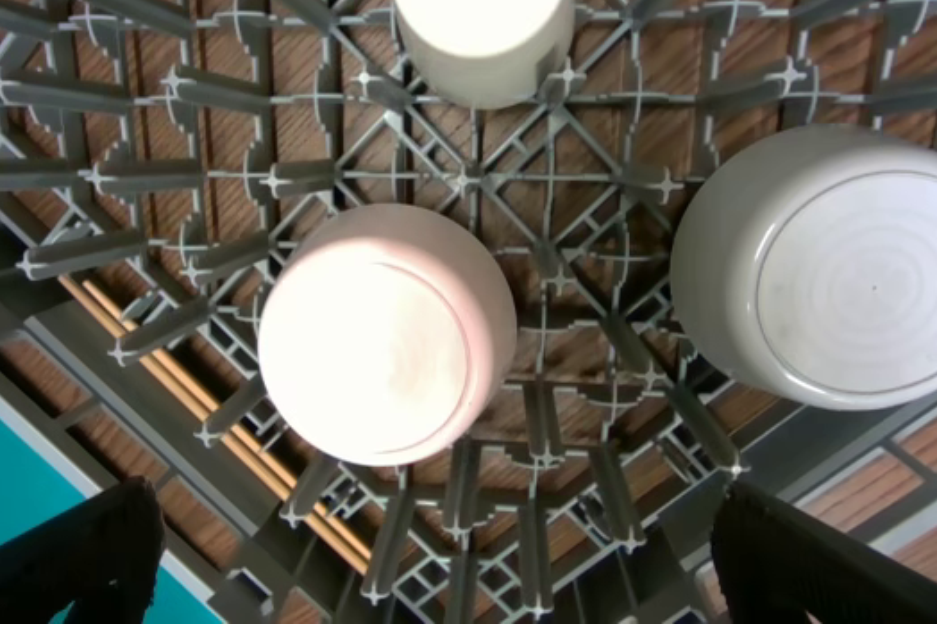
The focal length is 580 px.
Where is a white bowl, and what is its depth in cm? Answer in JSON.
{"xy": [843, 254], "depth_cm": 20.5}
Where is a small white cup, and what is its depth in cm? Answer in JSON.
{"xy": [485, 27], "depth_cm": 18.2}
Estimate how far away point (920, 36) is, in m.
0.265
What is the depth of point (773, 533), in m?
0.079
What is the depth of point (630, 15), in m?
0.266
